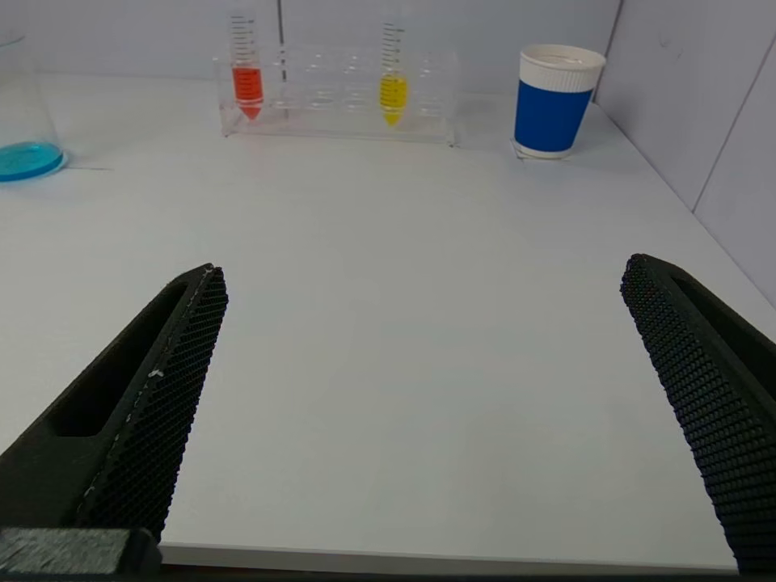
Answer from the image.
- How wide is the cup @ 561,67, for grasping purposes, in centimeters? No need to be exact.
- 6 cm
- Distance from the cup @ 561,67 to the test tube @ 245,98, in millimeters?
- 298 mm
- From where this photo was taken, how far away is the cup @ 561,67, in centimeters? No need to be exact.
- 46 cm
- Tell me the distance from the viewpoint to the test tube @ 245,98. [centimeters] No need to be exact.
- 52 cm
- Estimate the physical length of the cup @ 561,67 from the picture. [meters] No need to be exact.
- 0.11 m
